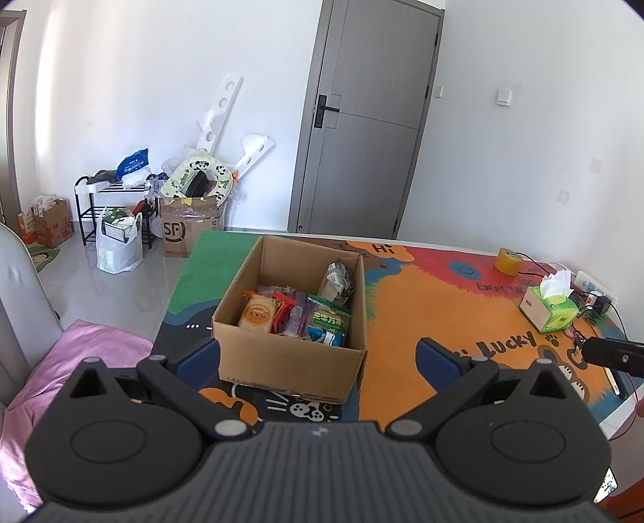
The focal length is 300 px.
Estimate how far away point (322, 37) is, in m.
1.511
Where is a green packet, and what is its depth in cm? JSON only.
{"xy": [327, 317], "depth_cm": 36.5}
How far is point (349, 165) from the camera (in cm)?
201.8
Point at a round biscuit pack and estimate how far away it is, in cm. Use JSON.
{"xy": [257, 314], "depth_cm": 34.3}
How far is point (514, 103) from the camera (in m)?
1.036
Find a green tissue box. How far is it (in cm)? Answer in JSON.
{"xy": [549, 307], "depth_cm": 48.2}
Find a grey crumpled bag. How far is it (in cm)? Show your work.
Pixel: (337, 277)
Edge pixels: (324, 276), (353, 288)
Size in pixels = √((353 − 324)² + (288 − 276)²) = 31 px
True size ≈ 4.3 cm
Depth = focal length × true size / size in pixels = 300 × 4.3 / 31 = 41.6 cm
